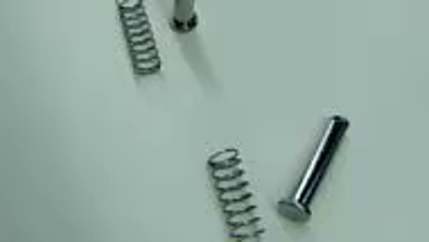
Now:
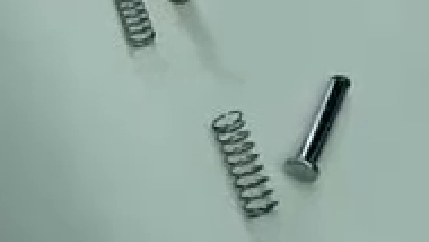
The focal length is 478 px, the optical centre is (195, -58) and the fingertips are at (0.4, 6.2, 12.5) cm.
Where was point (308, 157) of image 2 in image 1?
[301, 198]
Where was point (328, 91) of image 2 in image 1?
[326, 132]
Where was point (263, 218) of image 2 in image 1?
out of view
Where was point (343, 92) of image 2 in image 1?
[341, 133]
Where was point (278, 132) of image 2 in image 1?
[273, 172]
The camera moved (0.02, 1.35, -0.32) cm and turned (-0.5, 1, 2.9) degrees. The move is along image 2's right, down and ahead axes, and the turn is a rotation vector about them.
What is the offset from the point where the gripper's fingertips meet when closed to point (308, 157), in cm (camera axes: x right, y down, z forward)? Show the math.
Match in image 1: (301, 198)
Lens distortion: too large to triangulate
Depth by eye ≈ 19.7 cm
Right of the camera ≈ 5.1 cm
Down from the camera ≈ 9.7 cm
Offset = (right, down, depth) - fingertips = (5.1, 9.7, 19.7) - (0.4, 6.2, 12.5) = (4.7, 3.5, 7.2) cm
Between the fingers? no
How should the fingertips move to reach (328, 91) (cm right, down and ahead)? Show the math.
Match in image 1: (326, 132)
Lens distortion: too large to triangulate
Depth by eye ≈ 22.9 cm
Right of the camera ≈ 6.8 cm
Down from the camera ≈ 7.6 cm
Offset = (right, down, depth) - fingertips = (6.8, 7.6, 22.9) - (0.4, 6.2, 12.5) = (6.4, 1.4, 10.4) cm
Between the fingers? no
